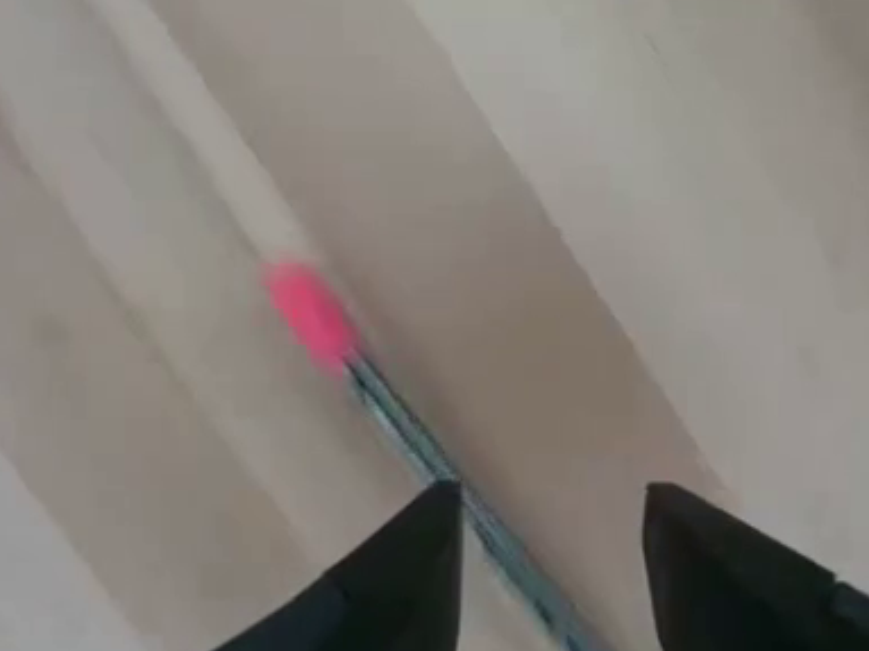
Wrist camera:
**Is the fingertip distance to the pink-tipped pencil at pixel (302, 298) shorter than 20 cm? Write 1 for yes and 0 for no.**
1

